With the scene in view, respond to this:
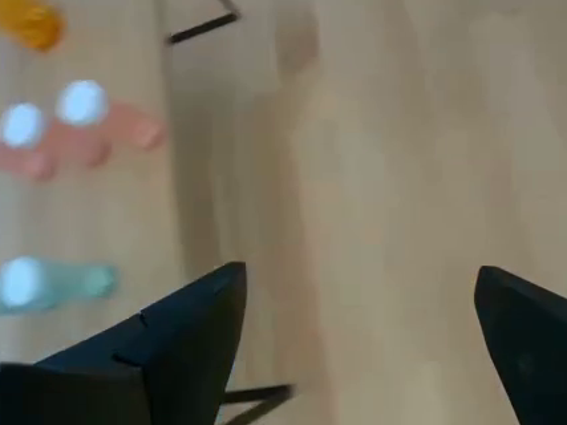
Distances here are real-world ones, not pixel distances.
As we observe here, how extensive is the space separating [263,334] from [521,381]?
1.154 ft

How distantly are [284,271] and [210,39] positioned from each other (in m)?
0.276

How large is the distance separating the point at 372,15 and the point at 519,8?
137 millimetres

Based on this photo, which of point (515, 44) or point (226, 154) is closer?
point (515, 44)

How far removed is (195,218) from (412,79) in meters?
0.260

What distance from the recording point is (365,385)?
0.374 meters

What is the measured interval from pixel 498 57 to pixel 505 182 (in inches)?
4.56

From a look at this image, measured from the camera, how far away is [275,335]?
0.412 meters

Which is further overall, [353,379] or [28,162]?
[353,379]

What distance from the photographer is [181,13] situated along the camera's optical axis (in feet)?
1.679

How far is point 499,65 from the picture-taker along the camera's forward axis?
36.9 cm

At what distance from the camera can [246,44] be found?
1.551 ft

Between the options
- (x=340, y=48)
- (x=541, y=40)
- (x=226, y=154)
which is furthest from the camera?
(x=226, y=154)

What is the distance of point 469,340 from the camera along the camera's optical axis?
0.347 meters

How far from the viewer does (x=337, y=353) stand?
0.387m

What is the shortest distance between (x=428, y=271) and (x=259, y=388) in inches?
7.59

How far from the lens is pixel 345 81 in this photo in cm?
42.2

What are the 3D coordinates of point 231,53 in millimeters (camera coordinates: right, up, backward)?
(-56, 174, -478)

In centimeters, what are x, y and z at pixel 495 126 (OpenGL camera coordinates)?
(18.8, 7.6, -36.3)

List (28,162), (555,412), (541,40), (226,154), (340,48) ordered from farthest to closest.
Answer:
(226,154), (340,48), (541,40), (28,162), (555,412)

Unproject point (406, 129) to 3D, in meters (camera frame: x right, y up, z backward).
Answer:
(0.116, 0.078, -0.392)

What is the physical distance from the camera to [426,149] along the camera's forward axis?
383 millimetres

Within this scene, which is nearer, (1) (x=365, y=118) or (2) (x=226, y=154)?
(1) (x=365, y=118)
